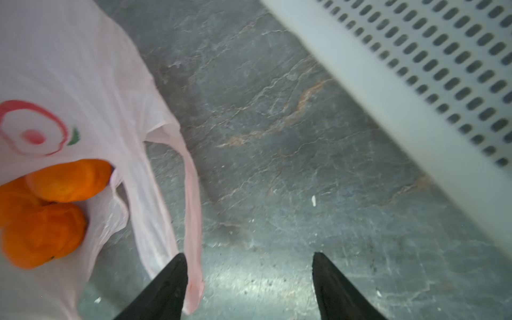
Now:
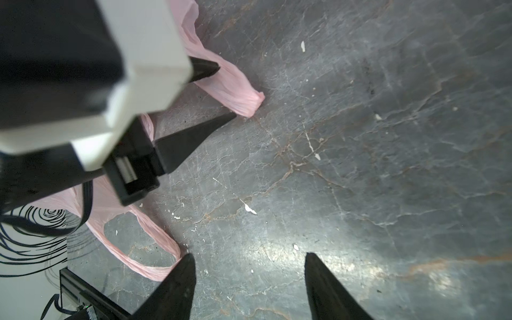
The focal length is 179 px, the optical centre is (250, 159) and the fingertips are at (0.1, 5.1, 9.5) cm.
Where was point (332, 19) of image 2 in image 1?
[342, 188]
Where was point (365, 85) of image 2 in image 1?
[369, 261]
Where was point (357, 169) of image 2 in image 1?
out of view
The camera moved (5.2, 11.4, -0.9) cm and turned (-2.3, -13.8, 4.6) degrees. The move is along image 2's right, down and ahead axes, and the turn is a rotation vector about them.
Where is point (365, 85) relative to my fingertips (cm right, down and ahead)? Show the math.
Match in image 1: (369, 261)
Lens distortion: small
With the camera's turn undone = (369, 261) rotated by (2.3, 13.8, -4.6) degrees = (451, 260)
Parallax in y = 260 - 85 = 175 px
Pixels from centre = 260 - 159 = 101 px
Depth = (focal length * move down - pixels from centre * move ahead) / parallax = (179 * 11.4 - 101 * (-0.9)) / 175 = (2040.6 - (-90.9)) / 175 = 2131.5 / 175 = 12.2 cm
Right of the camera: about 7.8 cm
Down from the camera: about -4.7 cm
From the fingertips = (right, down, depth) - fingertips = (7.8, -4.7, 12.2) - (0.1, 5.1, 9.5) = (7.7, -9.8, 2.7) cm
Would the fingertips close on that exact spot? no
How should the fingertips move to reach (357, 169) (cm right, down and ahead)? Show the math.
Match in image 1: out of view, so can't triangulate
Depth by eye: about 13.4 cm
Right of the camera = (x - centre x) * depth / focal length = (357 - 250) * 13.4 / 179 = 8.0 cm
Down from the camera = (y - centre y) * depth / focal length = (169 - 159) * 13.4 / 179 = 0.7 cm
From the fingertips = (right, down, depth) - fingertips = (8.0, 0.7, 13.4) - (0.1, 5.1, 9.5) = (7.9, -4.4, 3.9) cm
Would the fingertips close on that exact spot? no
